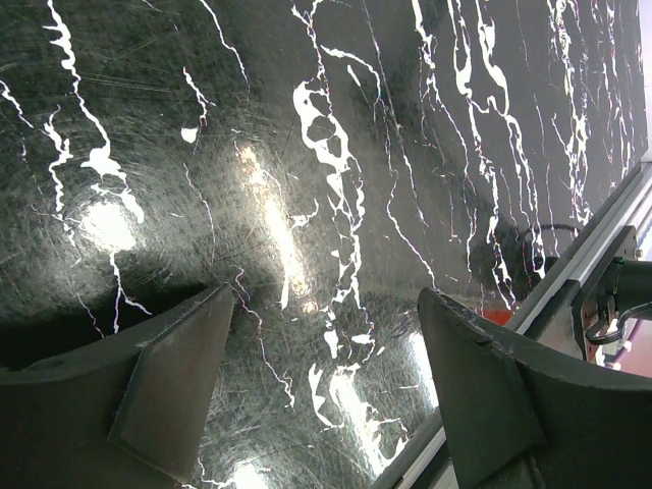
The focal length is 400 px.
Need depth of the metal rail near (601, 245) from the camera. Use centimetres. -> Approximately 43.8 cm
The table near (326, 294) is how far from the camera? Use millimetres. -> Approximately 188 mm
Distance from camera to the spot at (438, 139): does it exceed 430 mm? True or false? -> False
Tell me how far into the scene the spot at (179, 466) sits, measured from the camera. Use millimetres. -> Approximately 105 mm
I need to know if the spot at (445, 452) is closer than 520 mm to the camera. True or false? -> True
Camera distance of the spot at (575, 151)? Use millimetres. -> Approximately 380 mm
